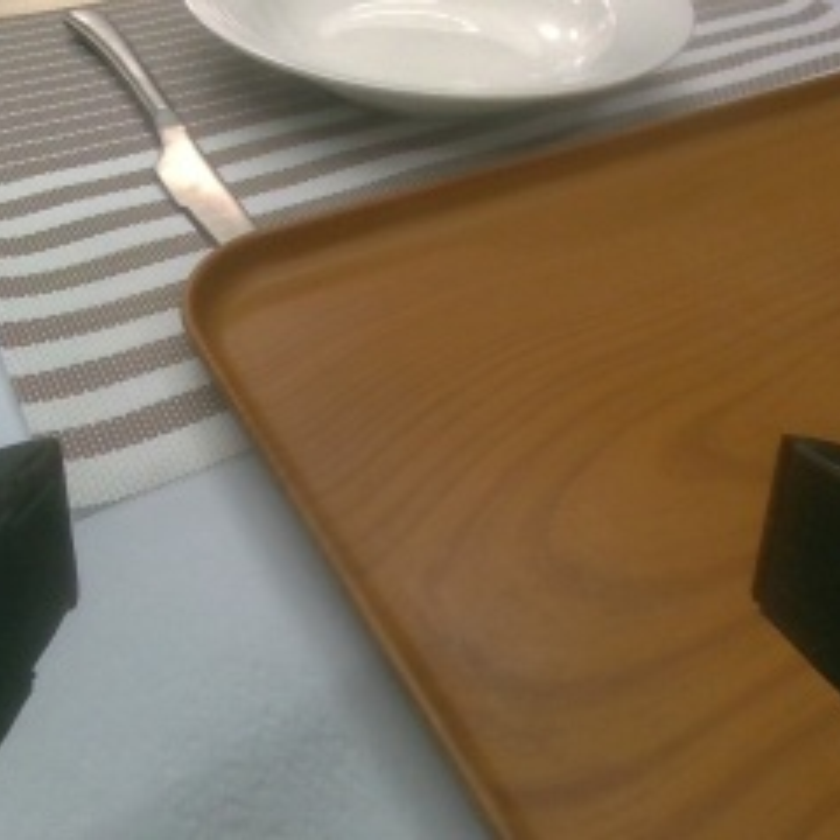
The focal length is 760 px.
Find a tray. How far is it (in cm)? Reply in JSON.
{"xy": [680, 404], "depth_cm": 20.3}
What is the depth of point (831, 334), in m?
0.225
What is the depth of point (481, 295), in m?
0.228
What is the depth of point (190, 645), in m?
0.159
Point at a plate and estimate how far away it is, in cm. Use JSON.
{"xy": [439, 43], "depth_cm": 34.6}
